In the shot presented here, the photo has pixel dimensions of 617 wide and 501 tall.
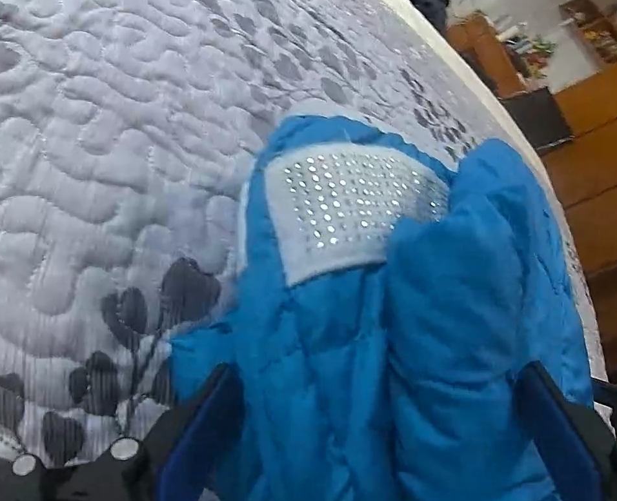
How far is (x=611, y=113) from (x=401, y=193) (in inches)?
88.22

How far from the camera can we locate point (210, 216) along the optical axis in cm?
16.8

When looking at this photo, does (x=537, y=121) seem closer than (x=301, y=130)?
No

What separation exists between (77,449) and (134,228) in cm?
8.1

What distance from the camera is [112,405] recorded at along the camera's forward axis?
11.2 centimetres

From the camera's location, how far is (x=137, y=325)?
0.424ft

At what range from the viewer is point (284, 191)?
11.1 centimetres

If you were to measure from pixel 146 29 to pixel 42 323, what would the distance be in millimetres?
156

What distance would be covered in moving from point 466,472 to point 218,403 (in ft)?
0.21

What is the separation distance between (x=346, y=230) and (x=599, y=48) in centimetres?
325.6

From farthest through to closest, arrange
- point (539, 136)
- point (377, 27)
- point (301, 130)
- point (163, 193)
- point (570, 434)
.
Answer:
1. point (539, 136)
2. point (377, 27)
3. point (163, 193)
4. point (301, 130)
5. point (570, 434)

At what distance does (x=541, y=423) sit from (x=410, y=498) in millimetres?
37

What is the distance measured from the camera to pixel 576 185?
1667 mm

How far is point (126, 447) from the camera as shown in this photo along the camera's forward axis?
0.232 feet

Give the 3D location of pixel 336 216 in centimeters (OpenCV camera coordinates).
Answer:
(0.7, -0.9, 10.5)

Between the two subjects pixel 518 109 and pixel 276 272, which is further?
pixel 518 109

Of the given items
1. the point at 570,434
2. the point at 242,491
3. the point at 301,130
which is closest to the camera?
the point at 570,434

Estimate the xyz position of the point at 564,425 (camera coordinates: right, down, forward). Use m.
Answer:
(0.056, 0.040, 0.069)

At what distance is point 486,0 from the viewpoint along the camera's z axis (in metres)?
2.45

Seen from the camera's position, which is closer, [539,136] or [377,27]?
[377,27]

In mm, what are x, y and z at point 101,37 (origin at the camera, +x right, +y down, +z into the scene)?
(-107, -103, 156)

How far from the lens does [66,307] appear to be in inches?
4.45

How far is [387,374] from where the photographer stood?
0.298 ft
